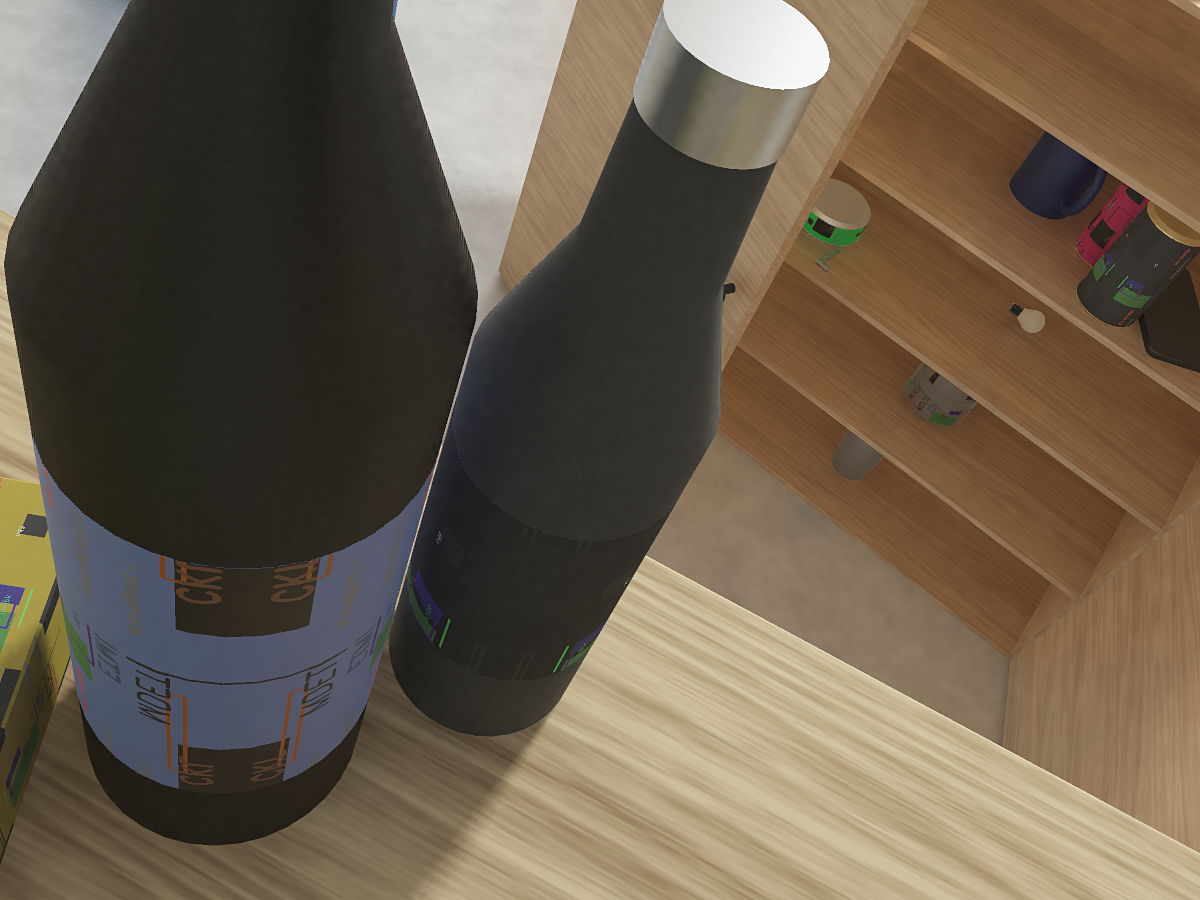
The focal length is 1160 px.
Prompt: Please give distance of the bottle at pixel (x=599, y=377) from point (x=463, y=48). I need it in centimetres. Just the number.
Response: 180.1

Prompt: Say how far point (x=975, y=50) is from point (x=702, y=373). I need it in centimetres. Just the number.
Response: 99.8

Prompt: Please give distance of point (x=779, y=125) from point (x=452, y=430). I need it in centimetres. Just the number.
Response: 11.5

